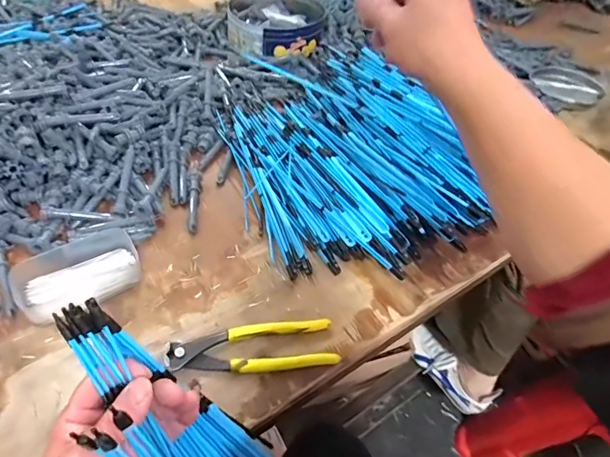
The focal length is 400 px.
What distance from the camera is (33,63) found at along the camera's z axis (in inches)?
23.22

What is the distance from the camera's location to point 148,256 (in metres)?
0.457

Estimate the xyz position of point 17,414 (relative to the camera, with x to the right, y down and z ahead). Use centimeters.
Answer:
(-25.0, 16.2, 33.4)

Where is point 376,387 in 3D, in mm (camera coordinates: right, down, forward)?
(177, 401, 1036)

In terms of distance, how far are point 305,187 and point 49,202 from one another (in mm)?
317

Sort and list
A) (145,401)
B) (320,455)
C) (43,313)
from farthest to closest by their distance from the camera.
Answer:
(320,455) > (43,313) > (145,401)

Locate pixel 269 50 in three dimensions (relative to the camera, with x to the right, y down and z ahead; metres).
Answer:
(-0.070, -0.343, 0.775)

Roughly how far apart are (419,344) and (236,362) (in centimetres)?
78.5

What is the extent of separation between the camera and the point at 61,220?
457 mm

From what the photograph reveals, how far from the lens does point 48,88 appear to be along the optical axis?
1.763ft

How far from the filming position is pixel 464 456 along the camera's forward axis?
1119 mm

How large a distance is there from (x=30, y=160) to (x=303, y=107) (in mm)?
364

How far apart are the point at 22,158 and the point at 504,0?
119.5 cm

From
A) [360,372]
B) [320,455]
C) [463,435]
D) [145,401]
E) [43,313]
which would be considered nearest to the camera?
[145,401]

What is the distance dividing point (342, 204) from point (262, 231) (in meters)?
0.102

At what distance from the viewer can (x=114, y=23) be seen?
0.746 metres

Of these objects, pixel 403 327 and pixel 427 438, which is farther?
pixel 427 438

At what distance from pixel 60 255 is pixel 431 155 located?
463 mm

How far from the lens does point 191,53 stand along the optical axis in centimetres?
77.5

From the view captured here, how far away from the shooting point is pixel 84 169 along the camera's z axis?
1.622ft

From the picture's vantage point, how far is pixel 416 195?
50.7cm

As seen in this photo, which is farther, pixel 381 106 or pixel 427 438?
pixel 427 438

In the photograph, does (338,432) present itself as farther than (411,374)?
No
